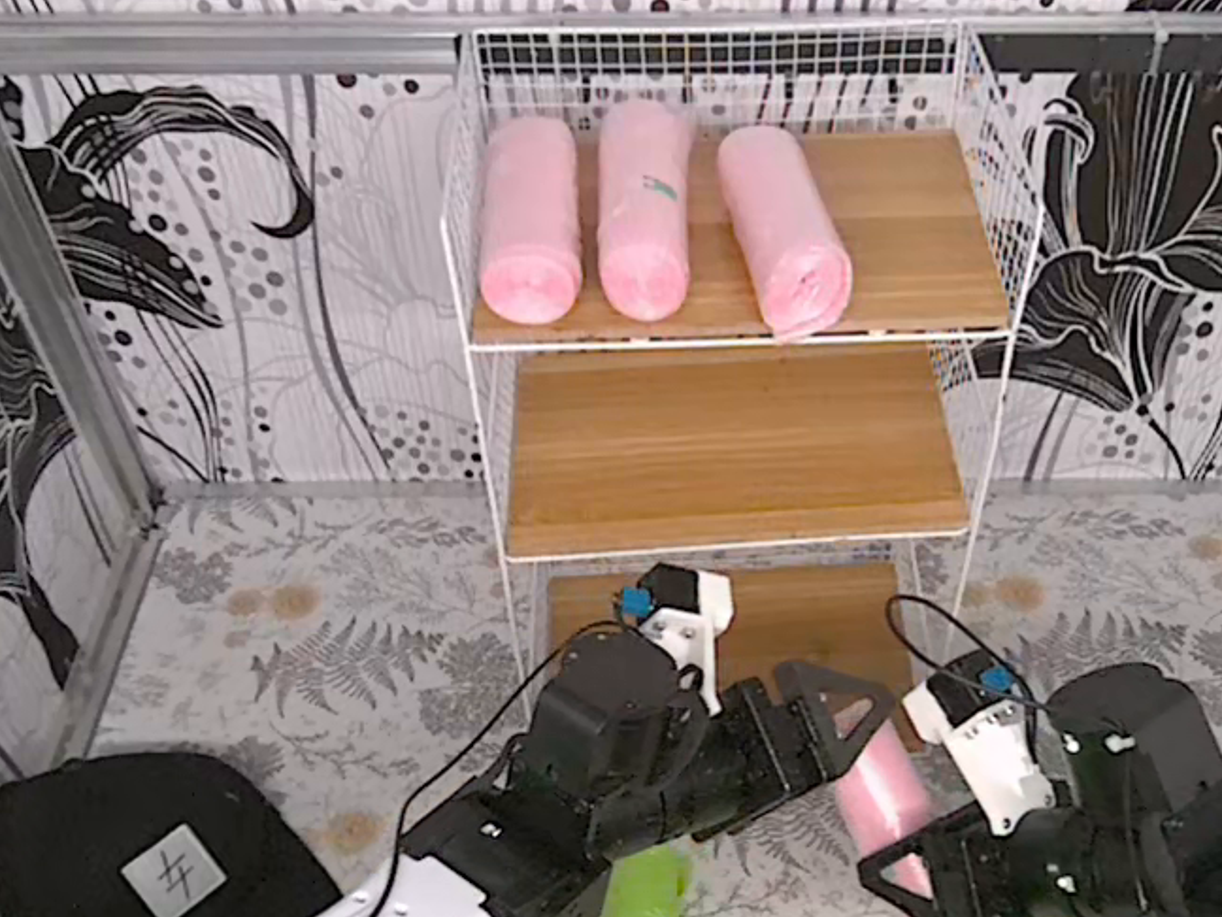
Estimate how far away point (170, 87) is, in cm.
98.2
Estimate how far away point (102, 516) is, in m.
1.229
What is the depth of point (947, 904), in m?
0.718
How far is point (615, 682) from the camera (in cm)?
62.3
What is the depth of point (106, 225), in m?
1.067
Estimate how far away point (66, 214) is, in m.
1.059
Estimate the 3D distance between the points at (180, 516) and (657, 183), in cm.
68.0
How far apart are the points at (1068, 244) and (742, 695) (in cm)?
57.4
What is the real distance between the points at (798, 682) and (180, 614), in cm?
65.9
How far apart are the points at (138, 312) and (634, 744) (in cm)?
72.7
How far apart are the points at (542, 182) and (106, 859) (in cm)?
52.9
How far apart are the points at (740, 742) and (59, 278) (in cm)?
72.1
